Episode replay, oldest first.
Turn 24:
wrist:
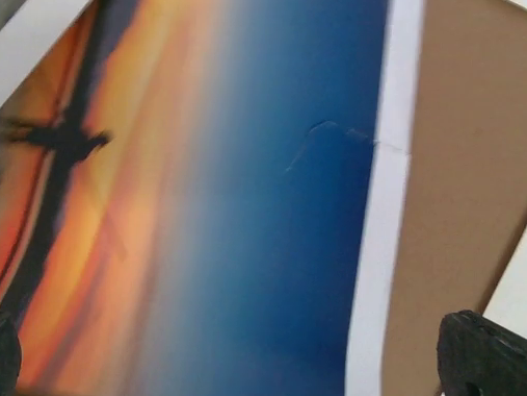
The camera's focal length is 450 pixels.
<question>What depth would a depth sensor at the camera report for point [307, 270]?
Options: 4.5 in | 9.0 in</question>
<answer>9.0 in</answer>
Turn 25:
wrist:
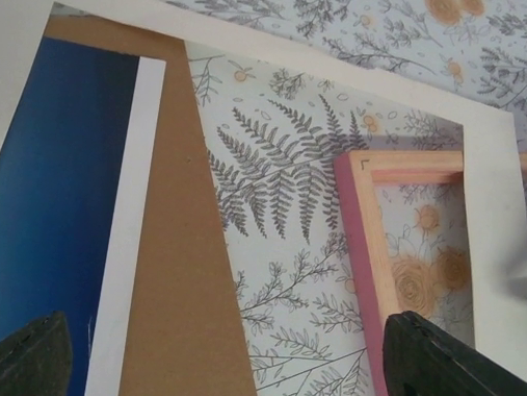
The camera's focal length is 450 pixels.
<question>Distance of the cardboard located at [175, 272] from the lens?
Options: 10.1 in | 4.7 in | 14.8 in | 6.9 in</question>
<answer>10.1 in</answer>
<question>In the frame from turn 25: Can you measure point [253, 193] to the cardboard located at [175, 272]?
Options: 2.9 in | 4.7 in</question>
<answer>2.9 in</answer>
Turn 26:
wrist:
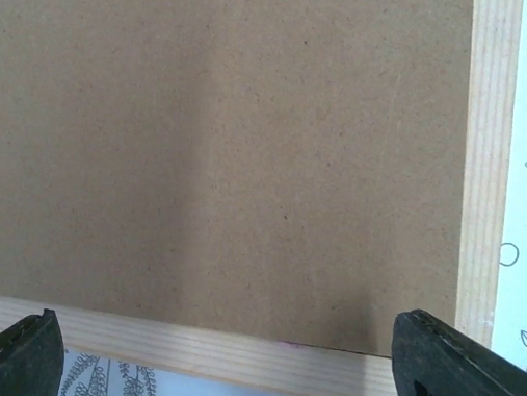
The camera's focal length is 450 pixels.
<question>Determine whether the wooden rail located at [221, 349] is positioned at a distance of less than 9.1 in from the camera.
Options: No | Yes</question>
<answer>Yes</answer>
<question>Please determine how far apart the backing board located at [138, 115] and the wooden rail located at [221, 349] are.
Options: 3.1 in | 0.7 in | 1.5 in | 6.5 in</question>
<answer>3.1 in</answer>
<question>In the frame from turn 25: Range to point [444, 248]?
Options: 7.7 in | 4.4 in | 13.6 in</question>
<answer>13.6 in</answer>
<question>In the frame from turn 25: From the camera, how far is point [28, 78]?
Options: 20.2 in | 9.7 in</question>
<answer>9.7 in</answer>
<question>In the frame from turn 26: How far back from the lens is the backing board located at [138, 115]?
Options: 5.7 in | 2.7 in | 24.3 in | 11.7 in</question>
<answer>5.7 in</answer>
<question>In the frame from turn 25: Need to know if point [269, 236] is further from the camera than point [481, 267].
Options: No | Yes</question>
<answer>No</answer>
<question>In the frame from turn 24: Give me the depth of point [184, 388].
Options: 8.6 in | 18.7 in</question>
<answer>8.6 in</answer>
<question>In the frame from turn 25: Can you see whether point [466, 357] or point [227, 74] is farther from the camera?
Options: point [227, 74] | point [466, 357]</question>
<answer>point [227, 74]</answer>
